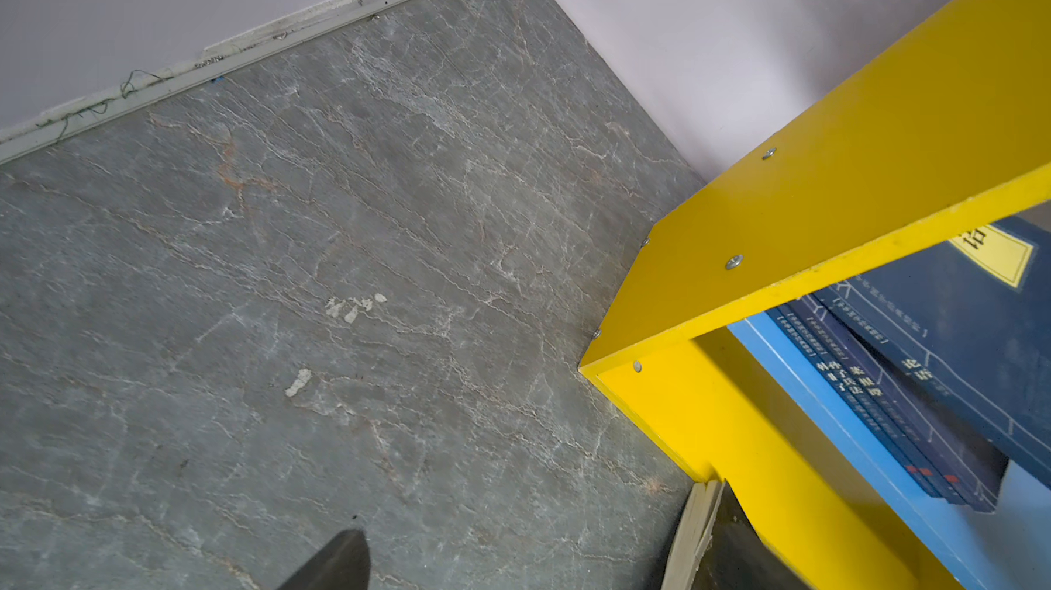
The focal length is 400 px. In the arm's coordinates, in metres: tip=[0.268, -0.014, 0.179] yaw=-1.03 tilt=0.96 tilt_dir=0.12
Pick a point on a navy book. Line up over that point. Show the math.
Navy book: at (973, 311)
Going straight down, the gripper lands at: (383, 522)
Offset right in the image ~ 0.291 m
Offset up in the image ~ 0.108 m
Image right, in the arm's axes = (cos(yaw), sin(yaw)) = (cos(-1.03), sin(-1.03)) = (0.515, -0.857)
Image up, in the arm's axes = (-sin(yaw), cos(yaw)) = (0.857, 0.515)
Move = offset right * image right + offset up * image up = 0.291 * (0.515, -0.857) + 0.108 * (0.857, 0.515) = (0.242, -0.194) m
New position = tip + move = (0.268, -0.014) + (0.242, -0.194) = (0.510, -0.208) m
Length of the move = sqrt(0.242**2 + (-0.194)**2) = 0.310 m
Lined up to begin with (within 0.02 m)? 0.310 >= 0.02, so no
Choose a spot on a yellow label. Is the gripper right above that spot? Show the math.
Yellow label: at (992, 248)
Going straight down, the gripper lands at: (383, 522)
Offset right in the image ~ 0.305 m
Offset up in the image ~ 0.146 m
Image right, in the arm's axes = (cos(yaw), sin(yaw)) = (cos(-1.03), sin(-1.03)) = (0.515, -0.857)
Image up, in the arm's axes = (-sin(yaw), cos(yaw)) = (0.857, 0.515)
Move = offset right * image right + offset up * image up = 0.305 * (0.515, -0.857) + 0.146 * (0.857, 0.515) = (0.282, -0.186) m
New position = tip + move = (0.268, -0.014) + (0.282, -0.186) = (0.550, -0.200) m
Length of the move = sqrt(0.282**2 + (-0.186)**2) = 0.338 m
Lined up (within 0.02 m)? 0.338 >= 0.02, so no
